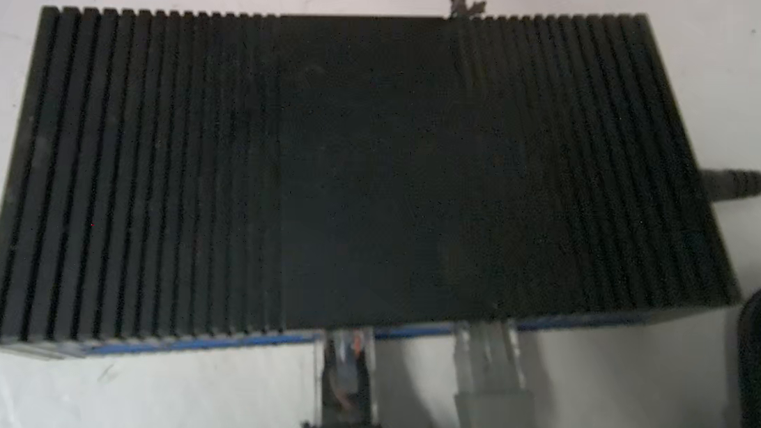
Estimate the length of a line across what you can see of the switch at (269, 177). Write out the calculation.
Physical span ≈ 14.7 cm
Edges: (7, 177), (703, 177)
Span in the image = 703 - 7 = 696 px
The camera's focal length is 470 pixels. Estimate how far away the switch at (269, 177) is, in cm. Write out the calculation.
Depth = focal length · physical span / span in the image = 470 · 14.7 / 696 = 9.9 cm
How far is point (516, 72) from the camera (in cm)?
11.7
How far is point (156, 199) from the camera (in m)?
0.096
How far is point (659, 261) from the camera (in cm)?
9.6
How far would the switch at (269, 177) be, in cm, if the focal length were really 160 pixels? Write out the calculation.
Depth = focal length · physical span / span in the image = 160 · 14.7 / 696 = 3.4 cm
